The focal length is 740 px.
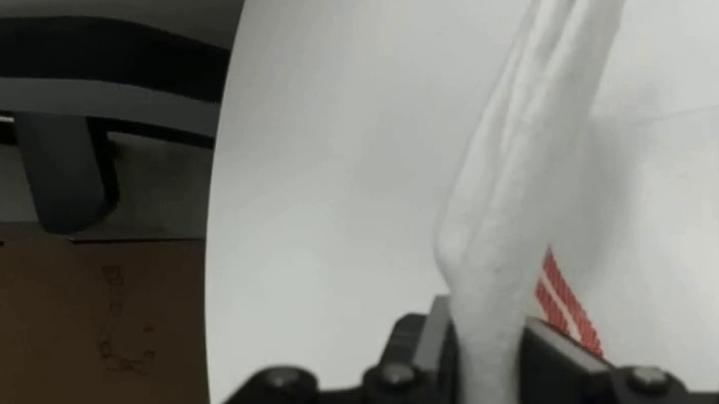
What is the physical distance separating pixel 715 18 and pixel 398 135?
5.57 inches

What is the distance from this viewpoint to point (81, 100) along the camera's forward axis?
18.86 inches

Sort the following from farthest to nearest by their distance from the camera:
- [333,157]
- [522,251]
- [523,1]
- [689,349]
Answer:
1. [333,157]
2. [523,1]
3. [689,349]
4. [522,251]

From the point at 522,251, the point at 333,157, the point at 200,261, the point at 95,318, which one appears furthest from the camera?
the point at 200,261

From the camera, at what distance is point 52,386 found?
3.504ft

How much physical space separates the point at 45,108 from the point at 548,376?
43.2 centimetres

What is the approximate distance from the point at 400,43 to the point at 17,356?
0.871 meters

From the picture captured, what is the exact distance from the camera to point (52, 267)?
1.067 meters

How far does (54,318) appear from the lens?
3.498ft

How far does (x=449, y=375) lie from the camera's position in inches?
5.47

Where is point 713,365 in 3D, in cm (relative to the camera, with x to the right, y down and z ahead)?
(13.4, 6.2, 28.4)

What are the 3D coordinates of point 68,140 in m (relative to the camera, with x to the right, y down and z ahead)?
(-0.251, -0.053, 0.639)

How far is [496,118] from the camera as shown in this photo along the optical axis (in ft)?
0.529

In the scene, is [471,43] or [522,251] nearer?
[522,251]

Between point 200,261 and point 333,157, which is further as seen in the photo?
point 200,261

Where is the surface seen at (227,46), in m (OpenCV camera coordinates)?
(-0.086, -0.101, 0.493)

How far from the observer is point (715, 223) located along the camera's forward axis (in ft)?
0.937

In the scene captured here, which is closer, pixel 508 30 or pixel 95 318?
pixel 508 30

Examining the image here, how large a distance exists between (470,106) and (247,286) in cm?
16.2

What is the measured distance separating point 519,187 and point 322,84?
0.820 ft

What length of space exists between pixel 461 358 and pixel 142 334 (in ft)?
3.768

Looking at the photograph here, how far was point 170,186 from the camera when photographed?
140.7 cm

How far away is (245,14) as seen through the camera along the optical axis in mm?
424
